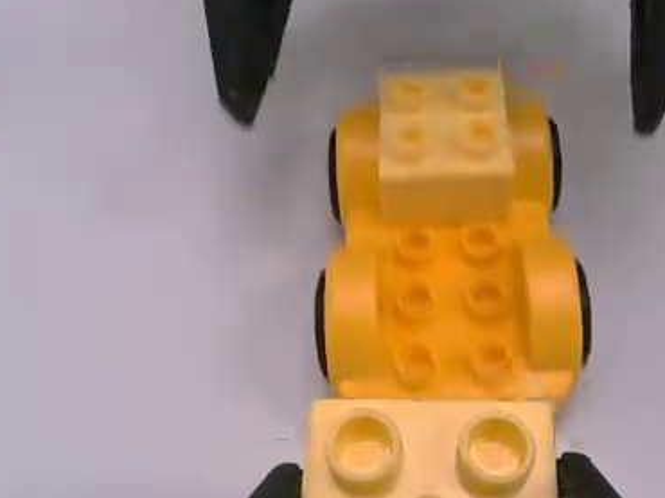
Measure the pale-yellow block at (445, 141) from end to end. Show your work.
Physical span ~ 3.9 cm
Endpoints: (442, 73), (449, 222)
Span in pixels = sqrt((449 - 442)**2 + (222 - 73)**2) = 149 px
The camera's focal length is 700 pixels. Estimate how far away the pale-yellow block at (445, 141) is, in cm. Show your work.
Distance from the camera = focal length * physical span / span in pixels = 700 * 3.9 / 149 = 18.3 cm
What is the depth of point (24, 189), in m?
0.218
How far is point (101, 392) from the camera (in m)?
0.176
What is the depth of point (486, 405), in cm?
9.3
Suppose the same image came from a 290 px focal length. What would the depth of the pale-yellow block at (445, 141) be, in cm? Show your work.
Distance from the camera = focal length * physical span / span in pixels = 290 * 3.9 / 149 = 7.6 cm
